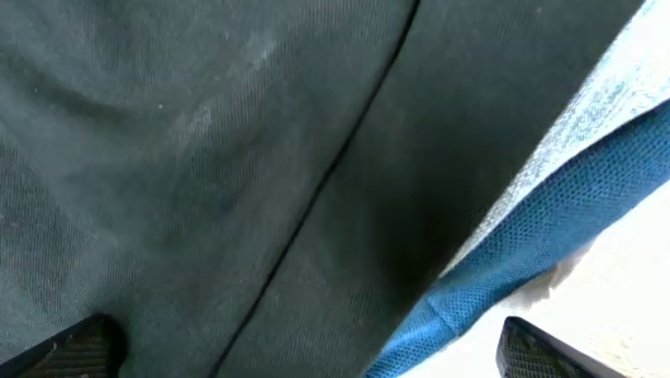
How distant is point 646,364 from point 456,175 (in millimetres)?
115

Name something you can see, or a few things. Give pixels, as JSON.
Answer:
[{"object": "blue mesh garment", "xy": [561, 203]}]

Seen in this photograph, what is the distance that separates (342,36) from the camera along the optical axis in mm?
68

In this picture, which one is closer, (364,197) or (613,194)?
(364,197)

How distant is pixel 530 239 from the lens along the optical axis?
0.323 feet

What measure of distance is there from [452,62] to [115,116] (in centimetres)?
6.1

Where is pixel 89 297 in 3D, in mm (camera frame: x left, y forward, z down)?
(56, 90, 25)

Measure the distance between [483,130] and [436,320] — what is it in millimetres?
62

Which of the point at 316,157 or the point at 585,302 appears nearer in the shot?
the point at 316,157

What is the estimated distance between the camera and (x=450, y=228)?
7.5 cm

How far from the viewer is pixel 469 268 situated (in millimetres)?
100

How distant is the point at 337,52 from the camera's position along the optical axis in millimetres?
69

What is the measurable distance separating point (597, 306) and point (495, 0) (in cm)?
10.3

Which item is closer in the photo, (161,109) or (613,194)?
(161,109)

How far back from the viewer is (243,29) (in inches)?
2.75

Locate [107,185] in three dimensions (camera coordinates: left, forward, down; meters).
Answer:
(0.046, 0.079, -0.001)

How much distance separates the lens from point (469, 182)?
0.073 metres

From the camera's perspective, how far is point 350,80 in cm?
7.0
